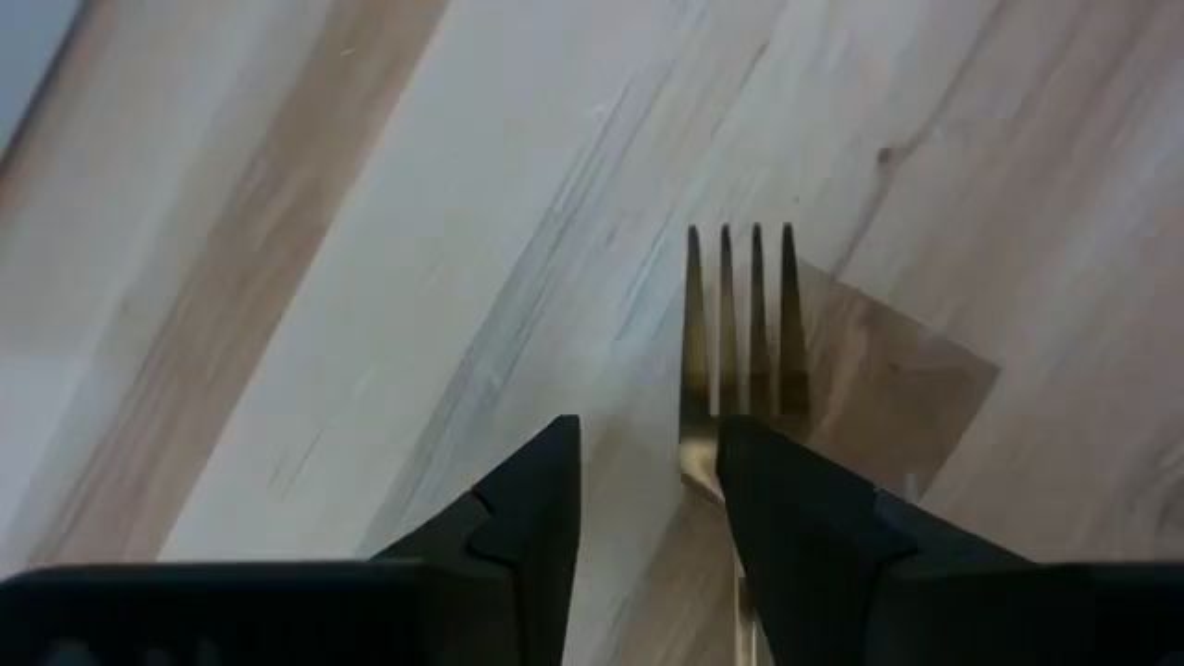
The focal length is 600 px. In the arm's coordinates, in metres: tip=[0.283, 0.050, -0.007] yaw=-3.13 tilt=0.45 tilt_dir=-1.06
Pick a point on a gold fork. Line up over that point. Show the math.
Gold fork: at (700, 411)
Spot straight below the gripper: (657, 439)
Gap right in the picture: about 0.008 m
Gap up in the picture: about 0.005 m
Picture right, in the arm's axes = (cos(yaw), sin(yaw)) = (cos(-3.13), sin(-3.13)) = (-1.000, -0.012)
Picture up, in the arm's axes = (-sin(yaw), cos(yaw)) = (0.012, -1.000)
Move = gap right * picture right + gap up * picture up = 0.008 * (-1.000, -0.012) + 0.005 * (0.012, -1.000) = (-0.008, -0.005) m
Goal = tip + move = (0.283, 0.050) + (-0.008, -0.005) = (0.275, 0.045) m
Length of the move = sqrt((-0.008)^2 + (-0.005)^2) = 0.009 m
Already lined up (within 0.02 m)? 0.009 < 0.02, so yes
